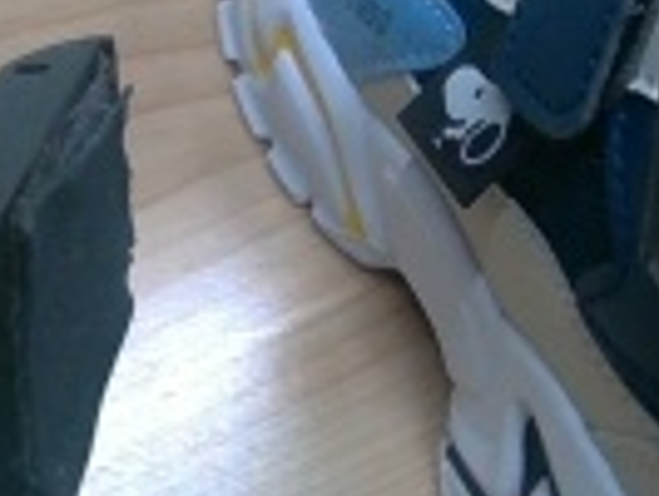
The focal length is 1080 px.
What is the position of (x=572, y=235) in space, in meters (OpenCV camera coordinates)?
(0.033, -0.002, 0.146)

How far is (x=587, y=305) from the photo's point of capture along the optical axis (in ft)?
0.477

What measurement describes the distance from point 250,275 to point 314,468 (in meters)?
0.035

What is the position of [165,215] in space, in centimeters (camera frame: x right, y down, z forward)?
(-2.9, -0.6, 19.0)

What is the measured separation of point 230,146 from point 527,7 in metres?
0.072

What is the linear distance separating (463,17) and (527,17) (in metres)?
0.023

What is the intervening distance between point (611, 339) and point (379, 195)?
2.12 inches

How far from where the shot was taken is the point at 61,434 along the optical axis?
0.084m

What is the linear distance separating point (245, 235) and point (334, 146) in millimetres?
23

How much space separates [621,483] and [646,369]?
1.7cm

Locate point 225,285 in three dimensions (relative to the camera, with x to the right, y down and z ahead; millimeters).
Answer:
(-18, 6, 187)

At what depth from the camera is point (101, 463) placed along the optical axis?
166 millimetres

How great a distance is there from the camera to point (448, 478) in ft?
0.584

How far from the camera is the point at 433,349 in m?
0.193

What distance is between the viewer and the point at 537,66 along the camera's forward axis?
0.464 feet

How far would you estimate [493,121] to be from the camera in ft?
0.524

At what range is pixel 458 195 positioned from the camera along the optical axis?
6.49 inches

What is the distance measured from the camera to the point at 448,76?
0.167m
